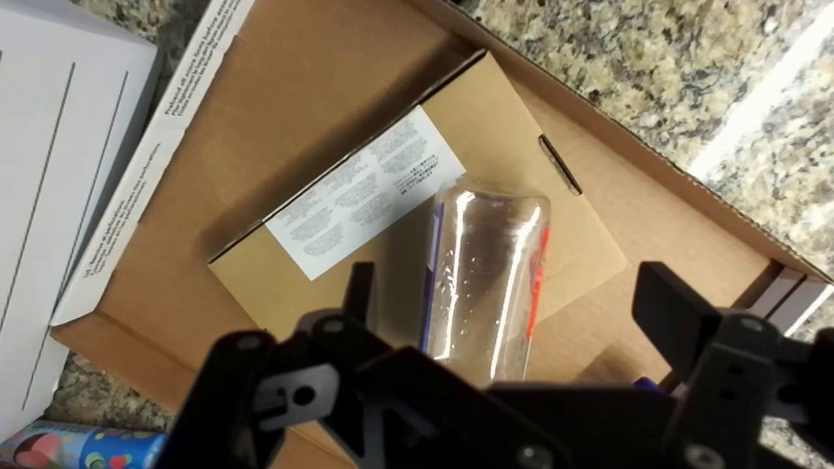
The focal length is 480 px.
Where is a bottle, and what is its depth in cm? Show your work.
Location: (490, 232)
Edges: (427, 274), (538, 293)
Size in the image = sqrt((538 - 427)^2 + (293 - 274)^2) = 113 px
Physical size: about 6.2 cm
Distance from the camera = focal length * physical size / size in the image = 480 * 6.2 / 113 = 26.3 cm
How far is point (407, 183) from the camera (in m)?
0.301
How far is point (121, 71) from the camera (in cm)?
28.9
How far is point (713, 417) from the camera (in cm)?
7.9
